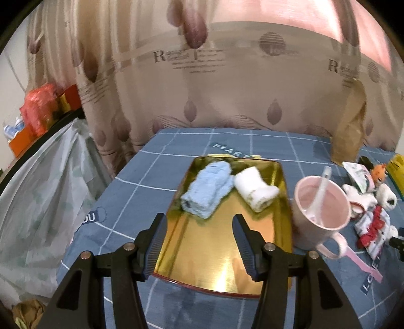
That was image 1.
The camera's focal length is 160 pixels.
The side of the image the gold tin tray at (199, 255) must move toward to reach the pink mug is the right.
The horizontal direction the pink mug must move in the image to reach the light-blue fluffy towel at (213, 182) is left.
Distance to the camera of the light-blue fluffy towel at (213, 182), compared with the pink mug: farther.
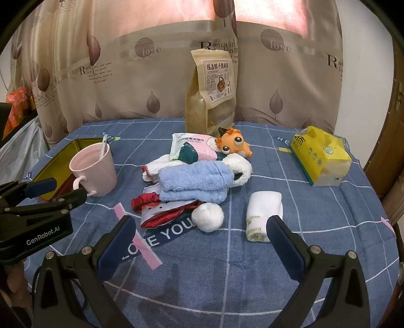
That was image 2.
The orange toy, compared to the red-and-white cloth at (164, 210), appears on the right side in the image.
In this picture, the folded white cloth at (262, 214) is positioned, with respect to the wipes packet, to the right.
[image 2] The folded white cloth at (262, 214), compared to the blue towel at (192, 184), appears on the right side in the image.
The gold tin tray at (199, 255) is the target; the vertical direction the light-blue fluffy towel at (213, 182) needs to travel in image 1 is down.
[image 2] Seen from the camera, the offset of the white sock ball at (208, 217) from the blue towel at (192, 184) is 2.2 centimeters to the right, 4.2 centimeters down and 1.9 centimeters back.
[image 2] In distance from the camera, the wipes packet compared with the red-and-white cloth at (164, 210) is farther.
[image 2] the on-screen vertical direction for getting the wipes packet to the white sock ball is down
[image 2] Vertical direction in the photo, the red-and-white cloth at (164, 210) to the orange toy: up.
